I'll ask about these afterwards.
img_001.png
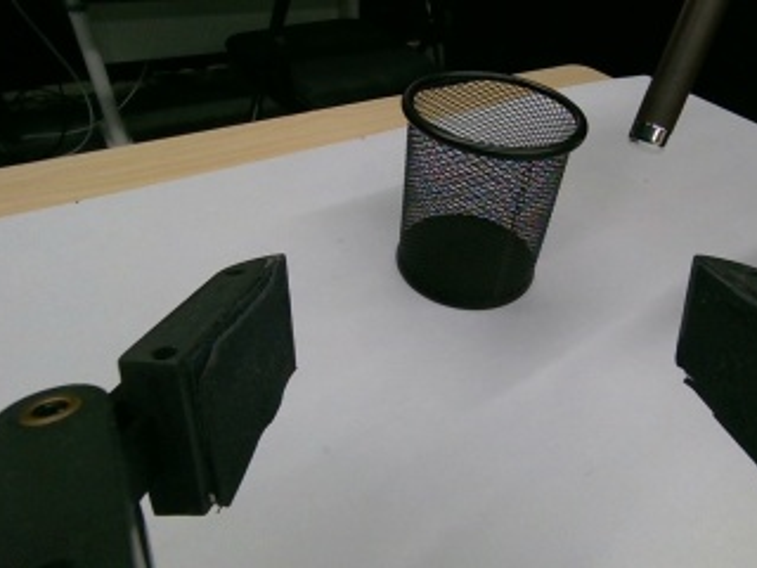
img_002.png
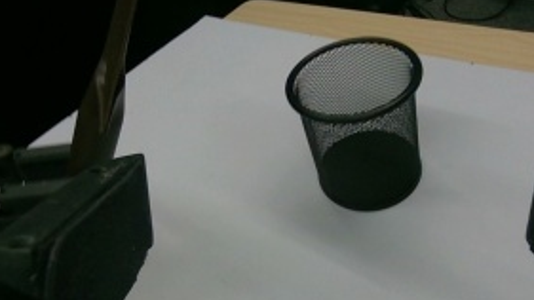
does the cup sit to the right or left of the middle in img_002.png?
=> right
